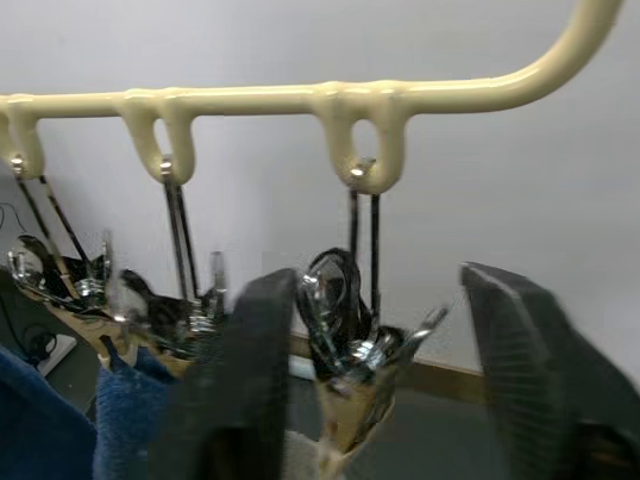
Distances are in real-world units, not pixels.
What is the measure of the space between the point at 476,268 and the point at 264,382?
0.06 m

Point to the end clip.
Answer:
(355, 359)

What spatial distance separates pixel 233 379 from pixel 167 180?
0.399ft

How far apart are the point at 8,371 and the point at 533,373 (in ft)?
0.72

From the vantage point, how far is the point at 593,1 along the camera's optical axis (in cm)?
10.1

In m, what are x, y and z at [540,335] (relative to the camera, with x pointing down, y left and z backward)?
(0.015, -0.035, -0.073)

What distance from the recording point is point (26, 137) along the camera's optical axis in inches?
7.14

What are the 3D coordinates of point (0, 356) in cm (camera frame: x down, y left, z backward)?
(5.0, 13.7, -20.3)

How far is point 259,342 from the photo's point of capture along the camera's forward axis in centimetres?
7.5

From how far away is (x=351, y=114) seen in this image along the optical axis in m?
0.14

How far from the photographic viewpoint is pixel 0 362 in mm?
202

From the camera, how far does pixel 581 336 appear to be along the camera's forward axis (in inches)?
2.87

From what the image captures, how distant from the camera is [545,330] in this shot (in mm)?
74

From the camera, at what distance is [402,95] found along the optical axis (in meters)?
0.13
